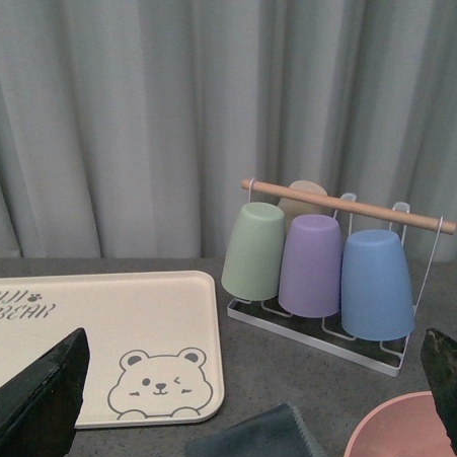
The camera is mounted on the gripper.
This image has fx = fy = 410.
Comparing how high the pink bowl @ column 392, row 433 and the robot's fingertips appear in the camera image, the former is lower.
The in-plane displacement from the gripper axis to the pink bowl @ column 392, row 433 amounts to 13.9 cm to the right and 22.8 cm down.
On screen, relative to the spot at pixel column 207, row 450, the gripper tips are higher.
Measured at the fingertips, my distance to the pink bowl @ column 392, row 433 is 29.8 cm.
